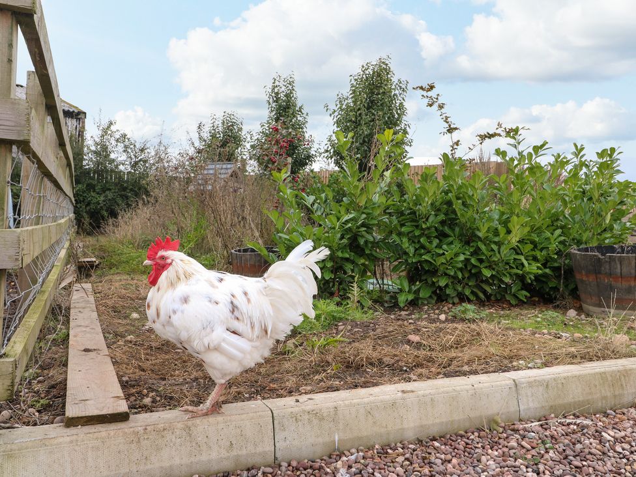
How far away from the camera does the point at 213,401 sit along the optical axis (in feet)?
8.78

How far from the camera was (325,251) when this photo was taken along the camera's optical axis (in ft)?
9.84

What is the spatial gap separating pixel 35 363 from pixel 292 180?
24.0 ft

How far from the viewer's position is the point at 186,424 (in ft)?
8.14

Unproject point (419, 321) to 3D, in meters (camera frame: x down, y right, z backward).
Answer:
(0.79, 0.96, -4.91)

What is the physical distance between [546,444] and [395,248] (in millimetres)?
2861

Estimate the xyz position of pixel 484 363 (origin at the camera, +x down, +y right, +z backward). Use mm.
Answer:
(885, 1175, -3648)

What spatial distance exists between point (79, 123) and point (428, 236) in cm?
1905

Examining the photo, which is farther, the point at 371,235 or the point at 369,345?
the point at 371,235

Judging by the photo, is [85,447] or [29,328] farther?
[29,328]

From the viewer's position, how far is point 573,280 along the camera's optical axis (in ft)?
19.4

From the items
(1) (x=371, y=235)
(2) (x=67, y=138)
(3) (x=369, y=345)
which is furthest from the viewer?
(2) (x=67, y=138)

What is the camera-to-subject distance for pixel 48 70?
3449mm

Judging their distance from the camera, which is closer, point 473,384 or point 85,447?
point 85,447

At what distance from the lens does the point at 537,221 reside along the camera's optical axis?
18.7 feet

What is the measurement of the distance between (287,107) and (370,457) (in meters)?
17.1

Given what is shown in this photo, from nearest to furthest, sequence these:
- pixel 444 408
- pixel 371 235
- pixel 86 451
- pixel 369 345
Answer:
pixel 86 451 → pixel 444 408 → pixel 369 345 → pixel 371 235

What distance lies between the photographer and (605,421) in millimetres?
3229

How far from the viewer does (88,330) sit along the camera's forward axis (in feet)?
13.1

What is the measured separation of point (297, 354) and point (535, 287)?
3.55 m

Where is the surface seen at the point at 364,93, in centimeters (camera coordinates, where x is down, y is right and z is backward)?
(-487, 156, -1736)

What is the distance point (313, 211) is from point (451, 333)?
7.09ft

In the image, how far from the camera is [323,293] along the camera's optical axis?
5406 mm
